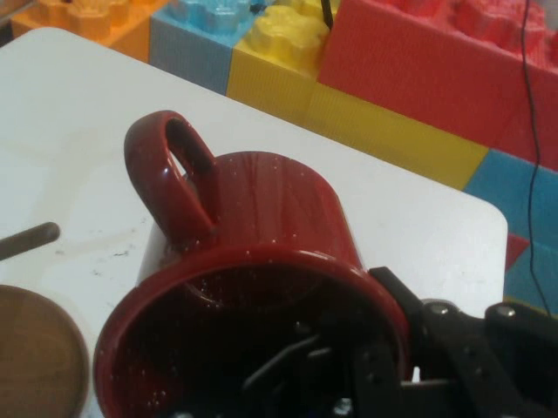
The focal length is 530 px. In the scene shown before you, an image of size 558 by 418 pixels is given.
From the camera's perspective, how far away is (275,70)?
2.892 feet

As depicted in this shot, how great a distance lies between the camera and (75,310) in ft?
1.324

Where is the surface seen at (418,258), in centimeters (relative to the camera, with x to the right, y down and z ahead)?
(13.6, 4.9, 51.6)

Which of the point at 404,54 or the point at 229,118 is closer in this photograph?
the point at 229,118

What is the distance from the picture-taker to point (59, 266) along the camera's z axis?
0.426 metres

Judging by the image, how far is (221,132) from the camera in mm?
579

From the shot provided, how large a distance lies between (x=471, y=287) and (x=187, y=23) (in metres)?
0.645

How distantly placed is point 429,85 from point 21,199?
1.963 ft

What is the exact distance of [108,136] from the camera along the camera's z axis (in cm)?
53.8

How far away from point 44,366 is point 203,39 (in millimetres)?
675

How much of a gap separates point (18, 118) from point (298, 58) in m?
0.483

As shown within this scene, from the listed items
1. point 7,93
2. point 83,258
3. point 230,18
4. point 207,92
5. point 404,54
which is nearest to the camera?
point 83,258

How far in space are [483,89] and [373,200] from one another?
35.1cm

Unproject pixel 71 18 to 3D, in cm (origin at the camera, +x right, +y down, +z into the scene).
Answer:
(-30.6, -28.1, 78.5)

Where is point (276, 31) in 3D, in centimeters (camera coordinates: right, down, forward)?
(-0.5, -29.3, 87.7)

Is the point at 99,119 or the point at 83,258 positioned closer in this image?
the point at 83,258

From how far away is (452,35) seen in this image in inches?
29.78

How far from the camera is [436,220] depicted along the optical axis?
557 millimetres

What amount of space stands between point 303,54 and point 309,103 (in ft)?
0.262

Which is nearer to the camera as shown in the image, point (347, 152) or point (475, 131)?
point (347, 152)

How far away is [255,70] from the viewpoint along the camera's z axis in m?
0.893

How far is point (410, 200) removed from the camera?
569 mm

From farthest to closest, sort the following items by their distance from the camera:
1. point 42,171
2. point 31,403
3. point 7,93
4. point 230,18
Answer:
point 230,18 > point 7,93 > point 42,171 > point 31,403
